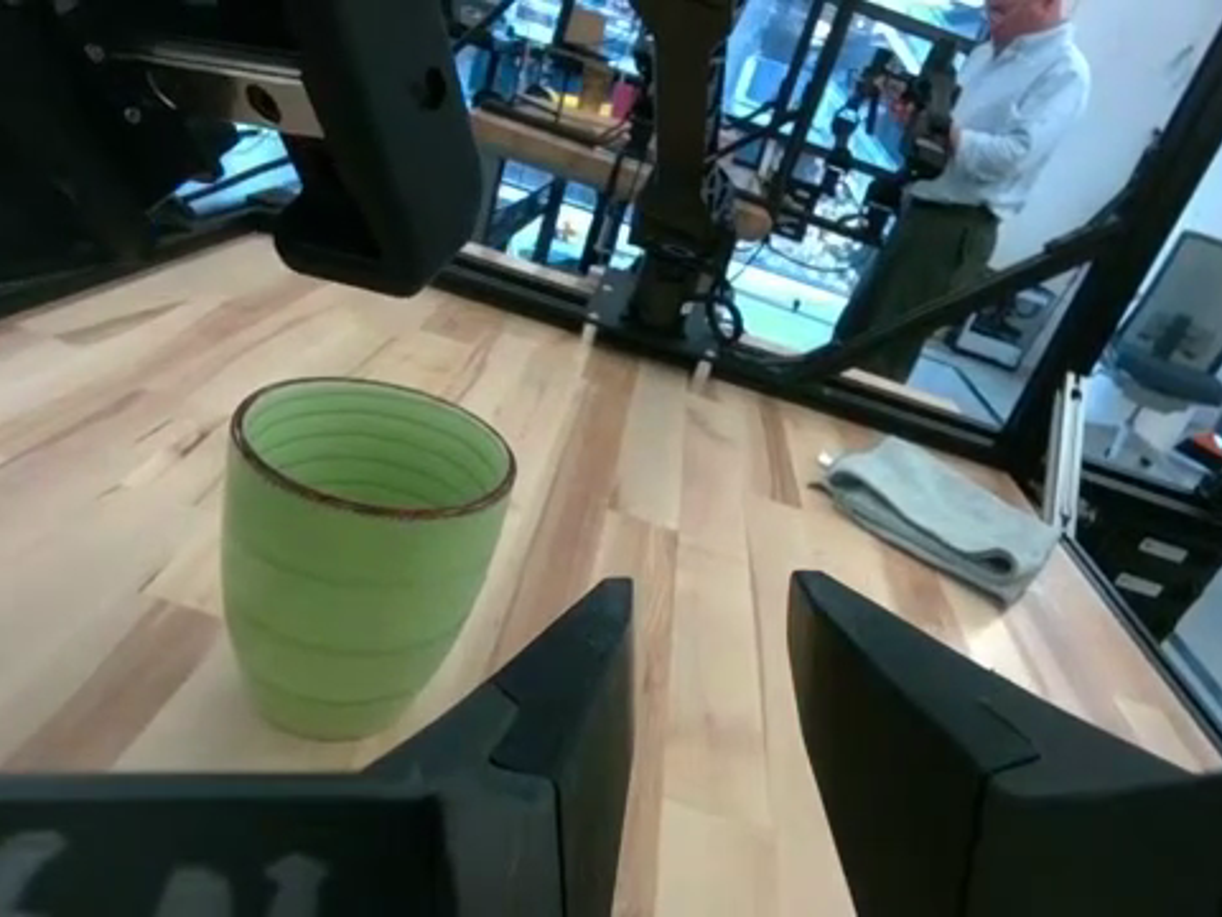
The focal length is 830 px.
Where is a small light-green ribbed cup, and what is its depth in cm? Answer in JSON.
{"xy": [365, 587], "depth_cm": 23.9}
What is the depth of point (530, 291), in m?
0.74
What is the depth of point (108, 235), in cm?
13.6
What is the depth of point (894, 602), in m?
0.49
